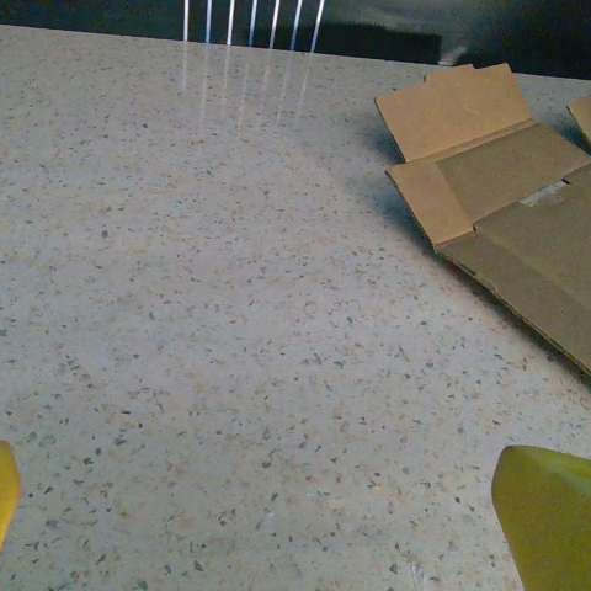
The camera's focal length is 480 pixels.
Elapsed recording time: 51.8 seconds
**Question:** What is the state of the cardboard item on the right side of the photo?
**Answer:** It is flattened, with its flaps spread open.

**Question:** Is the box at (543, 209) located on the left relative to the gripper in this image?
**Answer:** nope

**Question:** How far in the gripper's pointing direction does the box at (543, 209) lie beyond the fingertips? I need it in cm.
**Answer:** 22.6cm

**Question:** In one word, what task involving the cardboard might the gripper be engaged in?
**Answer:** Folding

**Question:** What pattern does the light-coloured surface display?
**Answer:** Small scattered dark and tan speckles

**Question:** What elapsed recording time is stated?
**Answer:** The stated elapsed recording time is 51.8 seconds.

